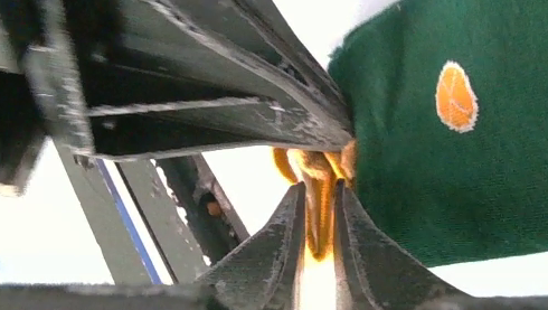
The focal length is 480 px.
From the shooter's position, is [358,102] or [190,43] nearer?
[190,43]

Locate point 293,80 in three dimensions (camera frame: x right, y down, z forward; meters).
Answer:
(0.006, -0.020, 0.131)

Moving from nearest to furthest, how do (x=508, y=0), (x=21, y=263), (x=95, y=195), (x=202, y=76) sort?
(x=508, y=0) → (x=202, y=76) → (x=95, y=195) → (x=21, y=263)

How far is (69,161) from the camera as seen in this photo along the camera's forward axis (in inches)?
15.51

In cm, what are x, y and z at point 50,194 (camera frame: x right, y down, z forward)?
(-19.6, 3.4, 45.0)

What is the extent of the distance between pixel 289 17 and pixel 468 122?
93 mm

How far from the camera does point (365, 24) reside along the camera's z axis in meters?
0.151

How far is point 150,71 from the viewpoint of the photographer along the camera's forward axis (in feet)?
0.436

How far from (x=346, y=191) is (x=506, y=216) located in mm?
43

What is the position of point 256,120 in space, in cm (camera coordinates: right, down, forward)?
(-0.5, -1.1, 14.8)

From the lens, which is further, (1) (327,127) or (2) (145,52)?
(1) (327,127)

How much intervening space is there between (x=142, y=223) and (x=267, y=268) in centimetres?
25.0

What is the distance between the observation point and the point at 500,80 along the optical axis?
0.113 meters

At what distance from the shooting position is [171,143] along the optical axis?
0.150 m

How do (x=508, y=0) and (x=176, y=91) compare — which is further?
(x=176, y=91)

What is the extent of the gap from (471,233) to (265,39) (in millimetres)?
75

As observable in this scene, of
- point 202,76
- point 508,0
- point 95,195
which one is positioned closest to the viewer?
point 508,0

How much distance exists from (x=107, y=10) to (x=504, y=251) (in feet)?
0.373

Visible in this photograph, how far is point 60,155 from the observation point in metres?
0.407

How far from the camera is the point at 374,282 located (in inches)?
3.06

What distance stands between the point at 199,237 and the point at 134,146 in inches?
5.21

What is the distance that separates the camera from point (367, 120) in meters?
0.149

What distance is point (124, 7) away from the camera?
0.114 meters
